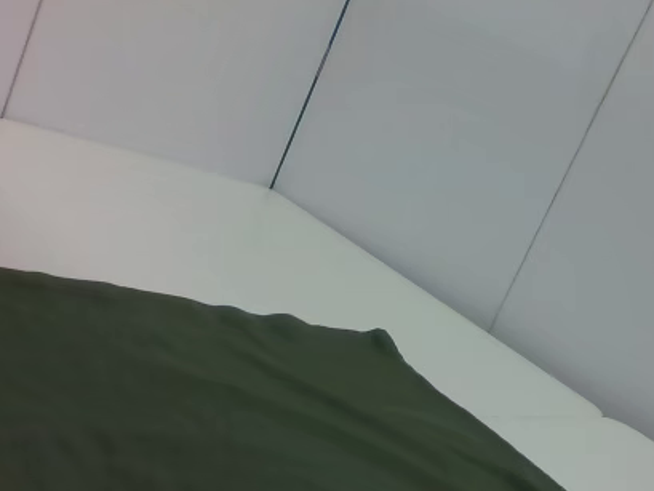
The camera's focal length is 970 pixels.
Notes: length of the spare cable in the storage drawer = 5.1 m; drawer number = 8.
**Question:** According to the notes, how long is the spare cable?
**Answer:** 5.1 m

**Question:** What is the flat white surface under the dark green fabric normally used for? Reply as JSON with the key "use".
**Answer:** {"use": "holding or working on things placed on top of it"}

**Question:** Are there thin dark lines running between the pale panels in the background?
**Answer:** Yes, there are.

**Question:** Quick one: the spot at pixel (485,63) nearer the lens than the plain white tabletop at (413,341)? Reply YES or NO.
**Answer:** NO

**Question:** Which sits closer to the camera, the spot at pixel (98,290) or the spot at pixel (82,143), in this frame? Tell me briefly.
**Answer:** I'd say the spot at pixel (98,290).

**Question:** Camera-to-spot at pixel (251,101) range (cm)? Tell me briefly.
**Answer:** Roughly 122 cm from the viewpoint.

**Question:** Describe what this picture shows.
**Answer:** A dark green piece of fabric lies on a white surface, with pale grey panels separated by thin dark lines behind it.

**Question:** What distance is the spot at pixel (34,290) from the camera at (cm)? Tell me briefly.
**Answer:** It's roughly 62 cm from the lens.

